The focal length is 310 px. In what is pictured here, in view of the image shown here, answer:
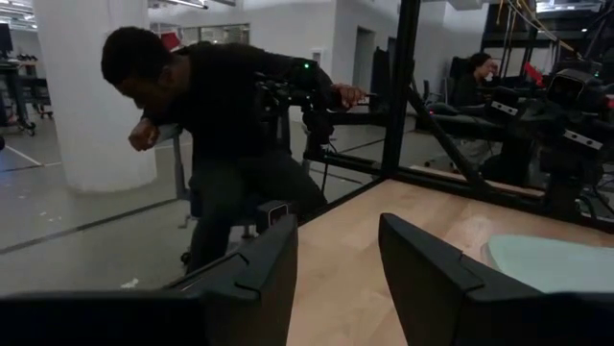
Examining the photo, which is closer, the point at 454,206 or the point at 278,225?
the point at 278,225

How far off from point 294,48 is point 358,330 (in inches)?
171.30

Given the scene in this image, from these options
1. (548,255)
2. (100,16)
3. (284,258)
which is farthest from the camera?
(100,16)

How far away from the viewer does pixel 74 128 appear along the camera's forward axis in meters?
2.106

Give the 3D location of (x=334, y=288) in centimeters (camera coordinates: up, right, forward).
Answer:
(-14.1, 3.1, 38.2)

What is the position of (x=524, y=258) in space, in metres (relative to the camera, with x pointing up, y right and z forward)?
(-0.089, 0.227, 0.325)

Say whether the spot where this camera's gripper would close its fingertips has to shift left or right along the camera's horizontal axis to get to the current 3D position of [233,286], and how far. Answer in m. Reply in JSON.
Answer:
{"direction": "left", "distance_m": 0.025}

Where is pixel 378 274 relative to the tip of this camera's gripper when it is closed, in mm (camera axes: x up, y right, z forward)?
(-115, 82, 304)

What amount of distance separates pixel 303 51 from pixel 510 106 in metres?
4.029

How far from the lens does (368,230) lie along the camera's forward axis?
52.9cm

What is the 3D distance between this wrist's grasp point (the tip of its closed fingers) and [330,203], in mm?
511

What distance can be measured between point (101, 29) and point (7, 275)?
1.469 metres

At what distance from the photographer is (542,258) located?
0.328m

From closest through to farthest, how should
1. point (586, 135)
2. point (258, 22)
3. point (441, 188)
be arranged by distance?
1. point (586, 135)
2. point (441, 188)
3. point (258, 22)

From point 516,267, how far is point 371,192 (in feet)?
1.299

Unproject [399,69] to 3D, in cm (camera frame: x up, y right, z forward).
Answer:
(23.6, 20.5, 70.4)

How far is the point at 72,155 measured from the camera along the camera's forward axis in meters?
2.182

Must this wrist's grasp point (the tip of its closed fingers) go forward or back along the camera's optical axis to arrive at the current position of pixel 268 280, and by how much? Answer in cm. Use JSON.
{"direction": "back", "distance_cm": 4.6}

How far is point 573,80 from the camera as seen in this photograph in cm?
47.1

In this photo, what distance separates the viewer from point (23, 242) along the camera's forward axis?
5.390ft

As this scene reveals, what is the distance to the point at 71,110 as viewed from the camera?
2.058 meters

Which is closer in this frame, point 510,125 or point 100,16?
point 510,125

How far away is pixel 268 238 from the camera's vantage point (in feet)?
0.277

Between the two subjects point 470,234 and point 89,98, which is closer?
point 470,234

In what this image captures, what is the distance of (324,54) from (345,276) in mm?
4179

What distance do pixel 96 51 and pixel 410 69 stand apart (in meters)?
2.095

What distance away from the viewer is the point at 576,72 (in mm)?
480
